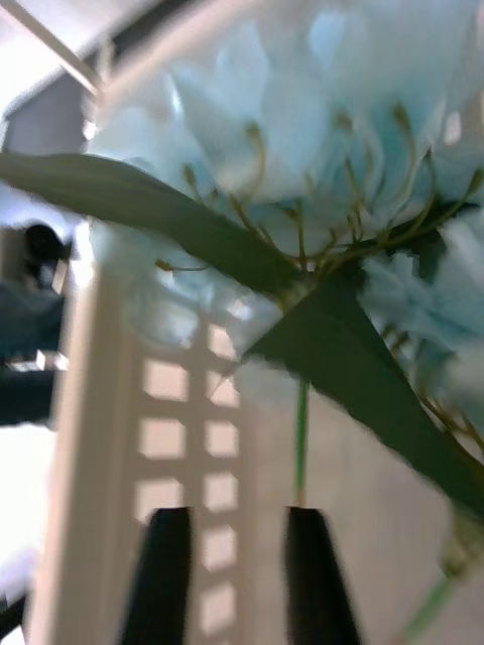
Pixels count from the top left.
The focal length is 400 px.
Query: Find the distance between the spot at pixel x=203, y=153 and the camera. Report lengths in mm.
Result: Its depth is about 130 millimeters.
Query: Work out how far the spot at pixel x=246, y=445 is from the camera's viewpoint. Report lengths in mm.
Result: Approximately 213 millimeters.
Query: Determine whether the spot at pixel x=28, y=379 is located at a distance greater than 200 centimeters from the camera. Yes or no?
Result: no
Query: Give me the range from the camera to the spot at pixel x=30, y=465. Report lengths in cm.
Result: It's 160.6 centimeters away.
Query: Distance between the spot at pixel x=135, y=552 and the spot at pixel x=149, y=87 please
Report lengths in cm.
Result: About 18.8 centimeters.
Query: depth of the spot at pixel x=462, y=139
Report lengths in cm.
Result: It's 11.5 centimeters away.
